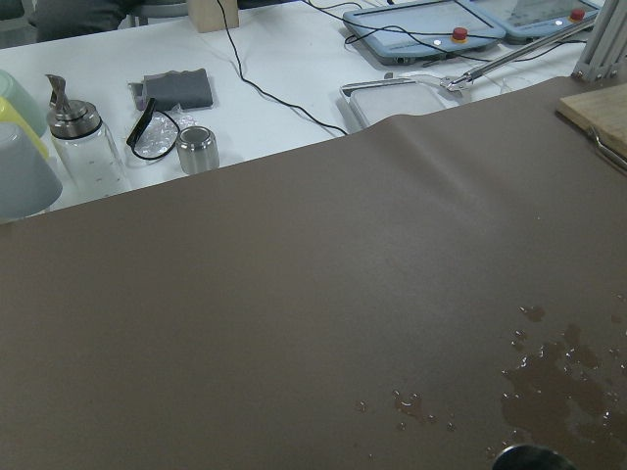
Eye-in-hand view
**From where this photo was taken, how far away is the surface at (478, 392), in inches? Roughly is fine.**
14 inches

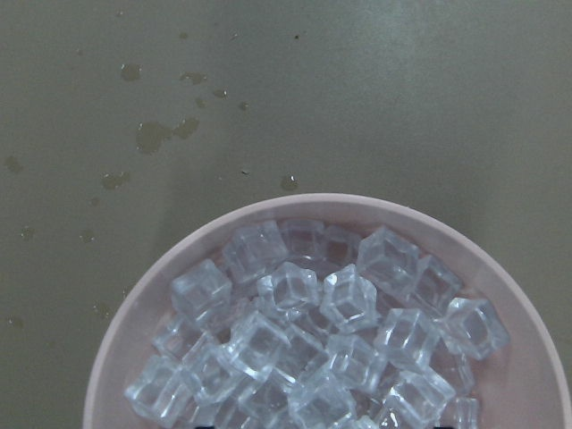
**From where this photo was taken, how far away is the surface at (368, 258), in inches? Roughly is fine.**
8 inches

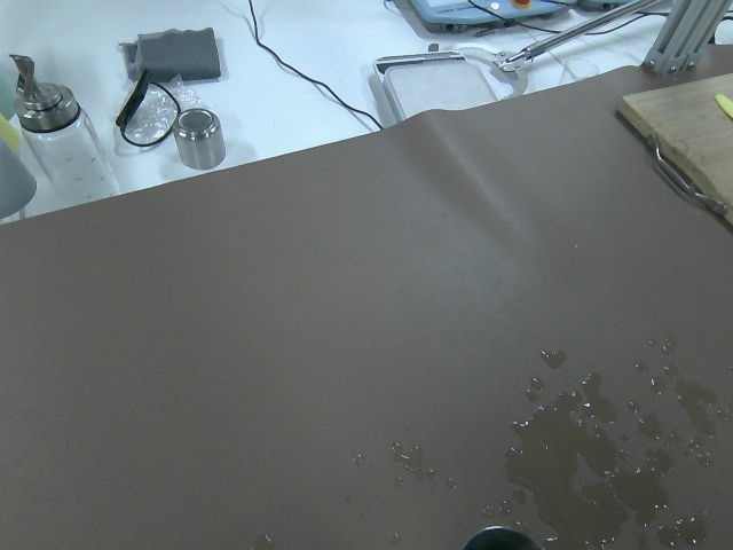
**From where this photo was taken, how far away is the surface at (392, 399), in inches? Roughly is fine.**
16 inches

